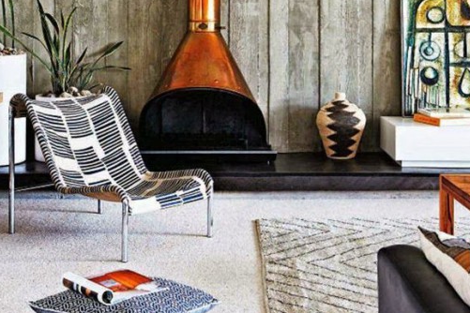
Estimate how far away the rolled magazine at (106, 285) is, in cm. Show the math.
Edge pixels: (68, 289), (158, 284)
Real size ≈ 29.4 cm
Apparent size = √((158 − 68)² + (289 − 284)²) = 90 px
Focal length ≈ 840 px
Depth = focal length × real size / apparent size = 840 × 29.4 / 90 = 274.4 cm
